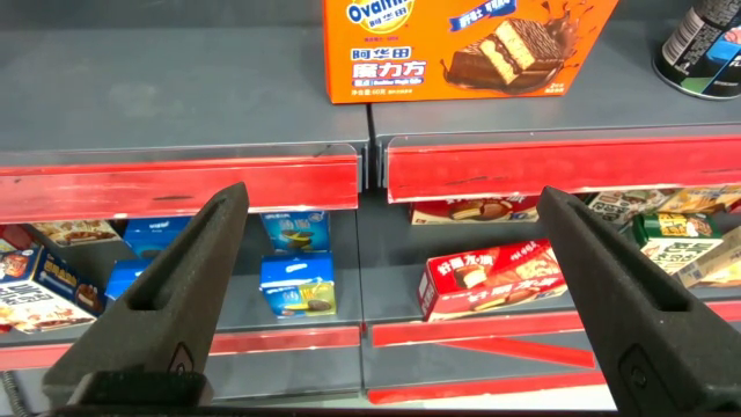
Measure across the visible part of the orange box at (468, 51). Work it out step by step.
Actual span ≈ 17.7 cm
Opposite edges: (325, 51), (588, 51)
Span in the image = 588 - 325 = 263 px
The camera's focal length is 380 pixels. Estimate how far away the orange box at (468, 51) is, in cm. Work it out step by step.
Distance = focal length * actual span / span in the image = 380 * 17.7 / 263 = 25.6 cm
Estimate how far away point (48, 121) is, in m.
0.268
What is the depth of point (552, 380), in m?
0.939
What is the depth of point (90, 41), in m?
0.318
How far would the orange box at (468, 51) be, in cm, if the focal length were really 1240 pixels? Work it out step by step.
Distance = focal length * actual span / span in the image = 1240 * 17.7 / 263 = 83.5 cm
